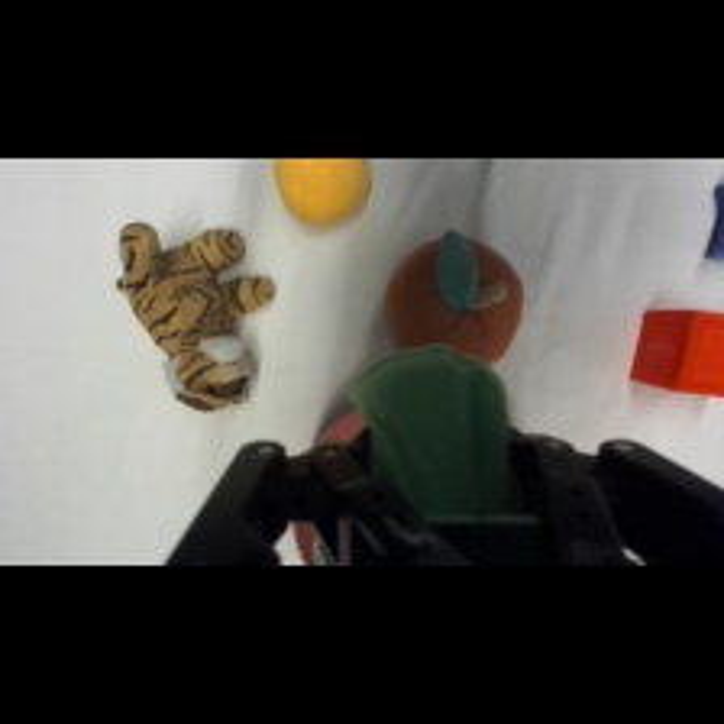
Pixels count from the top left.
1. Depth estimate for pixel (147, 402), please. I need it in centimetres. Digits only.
33.8
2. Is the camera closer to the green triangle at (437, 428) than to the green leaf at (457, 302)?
Yes.
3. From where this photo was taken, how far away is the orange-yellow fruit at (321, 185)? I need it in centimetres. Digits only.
25.4
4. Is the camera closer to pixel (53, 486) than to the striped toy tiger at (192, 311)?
No.
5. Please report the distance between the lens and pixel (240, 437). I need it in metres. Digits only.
0.339
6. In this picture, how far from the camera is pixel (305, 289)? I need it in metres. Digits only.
0.319
